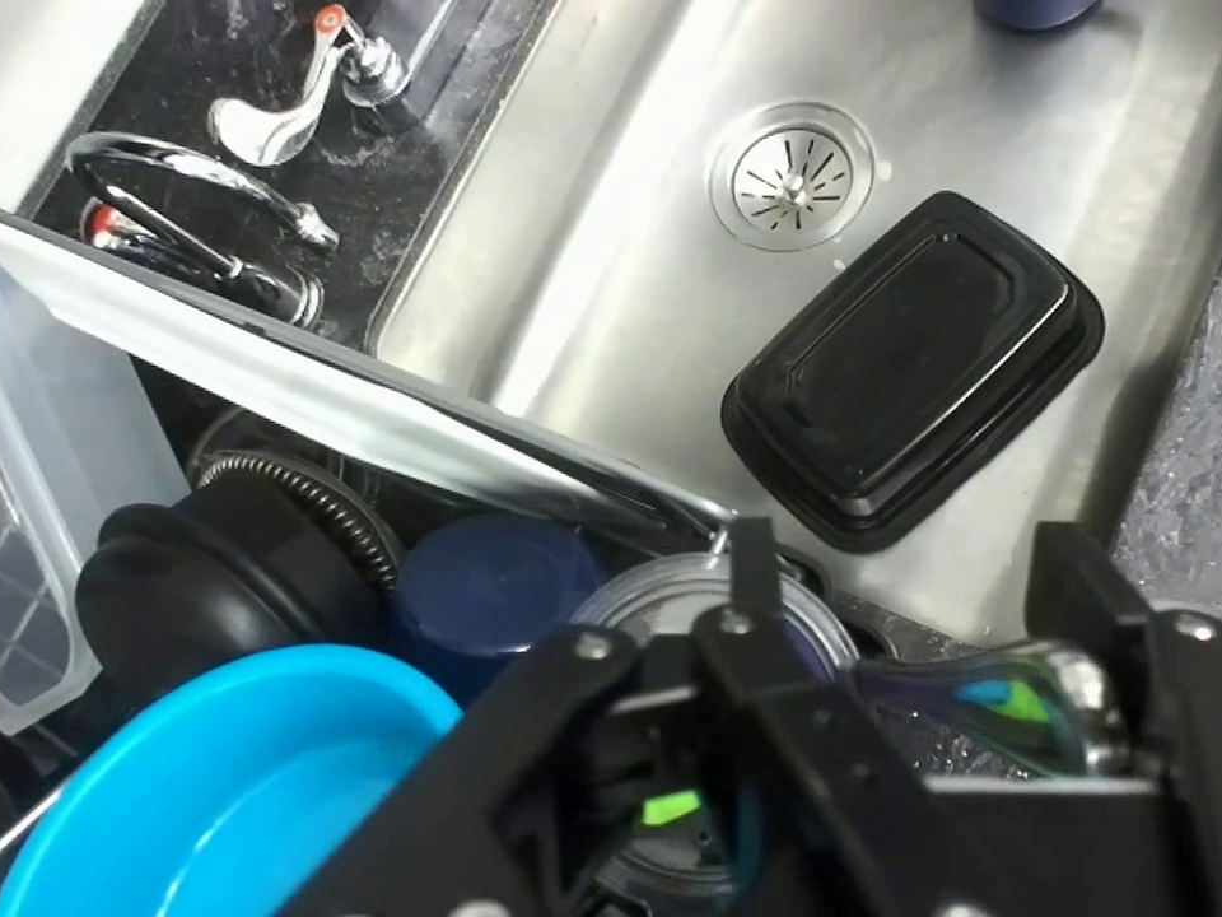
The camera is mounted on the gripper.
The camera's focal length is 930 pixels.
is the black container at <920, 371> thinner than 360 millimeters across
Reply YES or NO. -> YES
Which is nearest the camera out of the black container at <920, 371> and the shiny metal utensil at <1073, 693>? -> shiny metal utensil
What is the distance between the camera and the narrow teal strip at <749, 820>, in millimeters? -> 106
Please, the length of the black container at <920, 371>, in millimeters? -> 222
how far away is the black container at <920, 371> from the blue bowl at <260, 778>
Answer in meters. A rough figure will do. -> 0.42
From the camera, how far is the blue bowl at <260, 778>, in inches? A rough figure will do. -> 10
